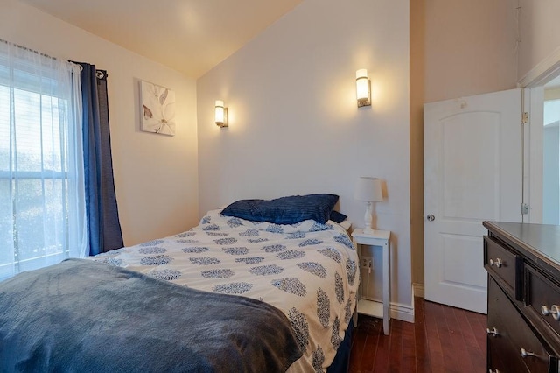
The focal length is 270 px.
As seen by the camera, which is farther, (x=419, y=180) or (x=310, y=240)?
(x=419, y=180)

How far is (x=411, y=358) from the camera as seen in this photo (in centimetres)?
177

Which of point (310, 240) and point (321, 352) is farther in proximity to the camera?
point (310, 240)

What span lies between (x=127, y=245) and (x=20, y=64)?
1.66 meters

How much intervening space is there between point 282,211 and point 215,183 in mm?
1261

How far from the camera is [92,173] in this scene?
7.26 feet

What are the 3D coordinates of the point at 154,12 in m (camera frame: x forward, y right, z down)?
(2.28, -1.08, -1.49)

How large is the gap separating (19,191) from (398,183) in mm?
2851

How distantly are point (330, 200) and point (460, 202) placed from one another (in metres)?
1.19

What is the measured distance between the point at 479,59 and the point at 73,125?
3565 millimetres

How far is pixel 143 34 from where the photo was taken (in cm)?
248

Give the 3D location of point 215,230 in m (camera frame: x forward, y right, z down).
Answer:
(2.47, -0.60, 0.41)

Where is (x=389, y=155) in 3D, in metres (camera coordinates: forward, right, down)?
(2.29, 0.95, -0.27)

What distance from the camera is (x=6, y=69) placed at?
70.2 inches

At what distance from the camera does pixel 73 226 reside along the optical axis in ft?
6.98

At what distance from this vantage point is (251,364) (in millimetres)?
774

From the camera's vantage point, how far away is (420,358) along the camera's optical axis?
1764mm

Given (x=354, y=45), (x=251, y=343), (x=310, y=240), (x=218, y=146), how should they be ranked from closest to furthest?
1. (x=251, y=343)
2. (x=310, y=240)
3. (x=354, y=45)
4. (x=218, y=146)

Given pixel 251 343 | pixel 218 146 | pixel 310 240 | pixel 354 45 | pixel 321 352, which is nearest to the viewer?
pixel 251 343

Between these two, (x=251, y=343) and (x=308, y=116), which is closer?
(x=251, y=343)

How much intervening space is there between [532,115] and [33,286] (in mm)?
3411

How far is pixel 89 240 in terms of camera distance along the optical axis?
88.0 inches

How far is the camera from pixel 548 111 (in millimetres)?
3072
